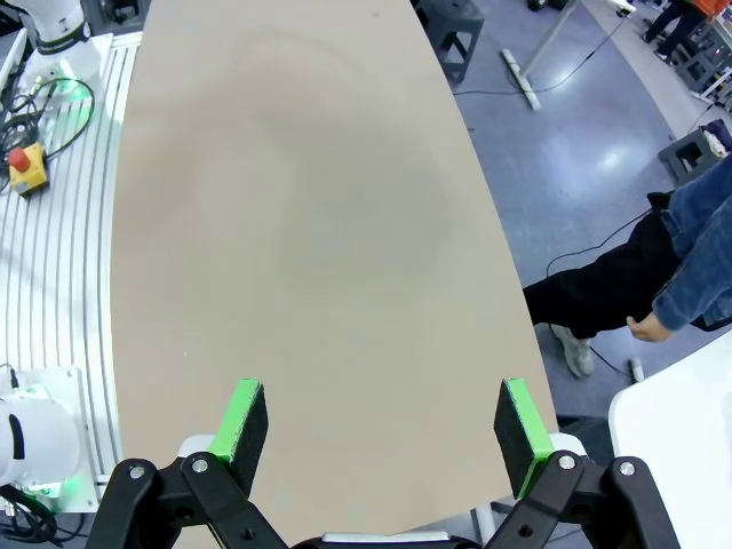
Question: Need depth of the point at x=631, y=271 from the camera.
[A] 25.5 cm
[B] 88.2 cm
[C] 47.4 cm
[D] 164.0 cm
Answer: B

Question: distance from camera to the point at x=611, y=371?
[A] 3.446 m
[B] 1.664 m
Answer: B

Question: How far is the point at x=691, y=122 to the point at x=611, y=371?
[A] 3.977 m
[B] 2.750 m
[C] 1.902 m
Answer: B

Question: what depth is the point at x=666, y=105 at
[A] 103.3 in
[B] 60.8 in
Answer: A

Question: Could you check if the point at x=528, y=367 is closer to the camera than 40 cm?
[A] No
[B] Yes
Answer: A

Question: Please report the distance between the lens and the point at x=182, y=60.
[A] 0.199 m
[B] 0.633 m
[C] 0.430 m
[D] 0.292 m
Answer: B

